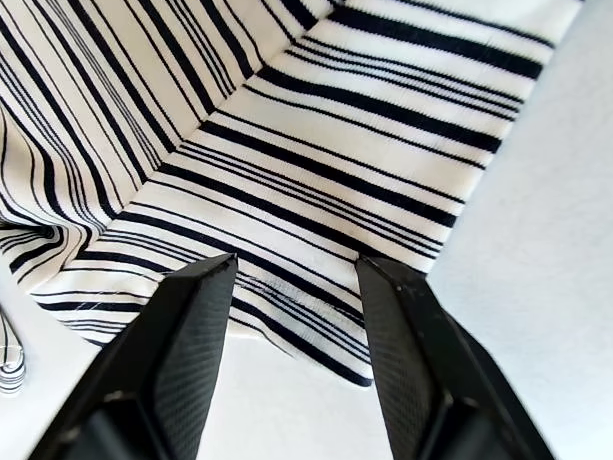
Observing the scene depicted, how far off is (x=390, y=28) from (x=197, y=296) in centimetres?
8.5

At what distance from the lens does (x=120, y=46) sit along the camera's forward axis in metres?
0.12

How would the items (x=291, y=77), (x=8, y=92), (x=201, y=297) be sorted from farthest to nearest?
(x=8, y=92), (x=291, y=77), (x=201, y=297)

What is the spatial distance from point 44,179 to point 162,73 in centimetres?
7.8

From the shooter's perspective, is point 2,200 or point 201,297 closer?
point 201,297

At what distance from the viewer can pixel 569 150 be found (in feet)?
0.26

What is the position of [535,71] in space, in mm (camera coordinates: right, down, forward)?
(58, -40, 79)

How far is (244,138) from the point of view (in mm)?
108

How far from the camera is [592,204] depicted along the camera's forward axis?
82 millimetres

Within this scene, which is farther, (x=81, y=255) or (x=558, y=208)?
(x=81, y=255)

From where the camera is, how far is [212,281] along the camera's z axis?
7.6 centimetres

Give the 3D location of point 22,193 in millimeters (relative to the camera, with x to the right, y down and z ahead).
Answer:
(-130, -17, 139)

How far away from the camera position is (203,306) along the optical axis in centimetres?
7.1

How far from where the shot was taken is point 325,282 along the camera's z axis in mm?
107

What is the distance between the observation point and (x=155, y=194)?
12.5cm

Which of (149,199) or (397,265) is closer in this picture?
(397,265)

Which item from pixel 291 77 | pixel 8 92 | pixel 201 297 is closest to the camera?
pixel 201 297

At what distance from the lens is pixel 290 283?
0.11 metres

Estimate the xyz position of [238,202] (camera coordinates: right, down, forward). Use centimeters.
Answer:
(-2.5, -1.0, 11.3)

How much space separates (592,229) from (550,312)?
26 millimetres

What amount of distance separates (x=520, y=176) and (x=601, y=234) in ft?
0.09

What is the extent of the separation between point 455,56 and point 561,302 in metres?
0.08

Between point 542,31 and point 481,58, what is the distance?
0.046 ft
